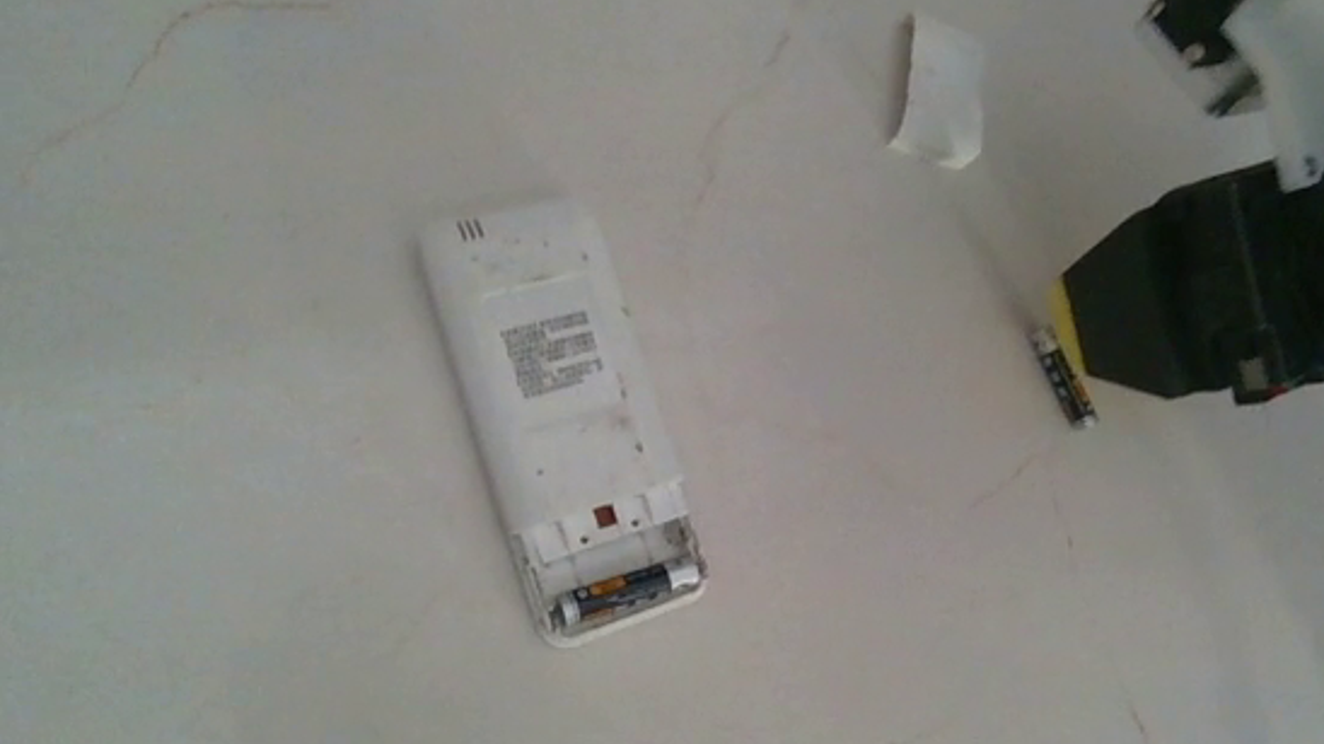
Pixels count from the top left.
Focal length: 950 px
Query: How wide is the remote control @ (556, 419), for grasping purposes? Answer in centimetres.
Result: around 5 centimetres
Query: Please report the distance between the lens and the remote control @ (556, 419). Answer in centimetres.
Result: around 27 centimetres
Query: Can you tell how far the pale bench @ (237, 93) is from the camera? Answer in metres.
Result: around 0.27 metres
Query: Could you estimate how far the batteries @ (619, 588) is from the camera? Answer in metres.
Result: around 0.28 metres
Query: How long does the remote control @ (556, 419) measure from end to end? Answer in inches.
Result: around 5 inches
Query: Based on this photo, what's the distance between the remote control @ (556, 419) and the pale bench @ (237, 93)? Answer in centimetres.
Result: around 13 centimetres
